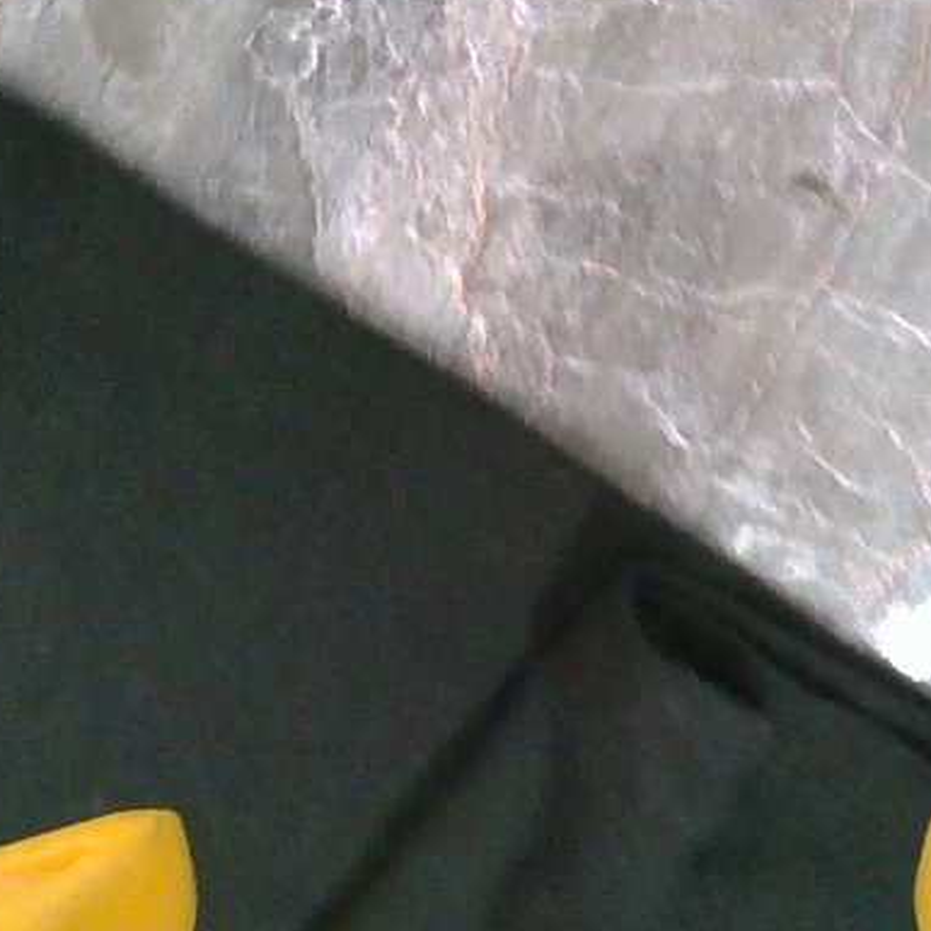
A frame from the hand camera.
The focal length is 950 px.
i need the depth for the dark hem @ (690,656)
Report lengths in centimetres. -> Its depth is about 15.9cm.
For alignment with the dark hem @ (690,656), what lateral step should the arm take, in centimetres? -> That's 2.3cm to the right.
